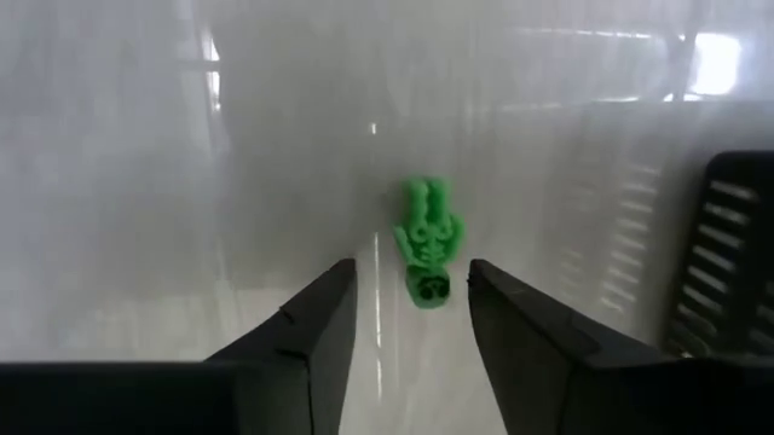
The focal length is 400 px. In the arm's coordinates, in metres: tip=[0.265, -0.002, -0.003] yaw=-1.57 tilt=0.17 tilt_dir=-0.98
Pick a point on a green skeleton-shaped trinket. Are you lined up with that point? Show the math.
Green skeleton-shaped trinket: pixel (426, 251)
Where the gripper would land: (423, 282)
Gap right in the image ≈ -0.001 m
Gap up in the image ≈ 0.011 m
Image right, in the arm's axes = (cos(yaw), sin(yaw)) = (cos(-1.57), sin(-1.57)) = (0.001, -1.000)
Image up, in the arm's axes = (-sin(yaw), cos(yaw)) = (1.000, 0.001)
Move = gap right × image right + gap up × image up = -0.001 × (0.001, -1.000) + 0.011 × (1.000, 0.001) = (0.011, 0.001) m
Target = tip + move = (0.265, -0.002) + (0.011, 0.001) = (0.276, -0.001) m
Length of the move = √(0.011² + 0.001²) = 0.011 m
Lined up (within 0.02 m)? 0.011 < 0.02, so yes
